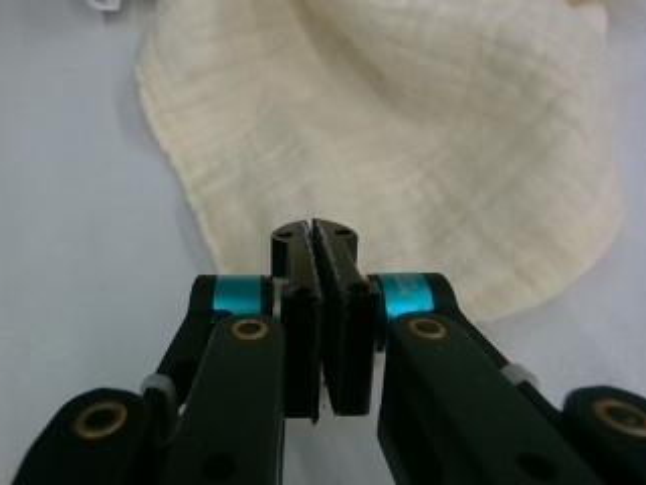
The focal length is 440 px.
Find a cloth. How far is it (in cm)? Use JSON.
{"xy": [404, 118], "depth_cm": 16.2}
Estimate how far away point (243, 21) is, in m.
0.182
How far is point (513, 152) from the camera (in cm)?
14.4
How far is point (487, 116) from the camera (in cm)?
15.0
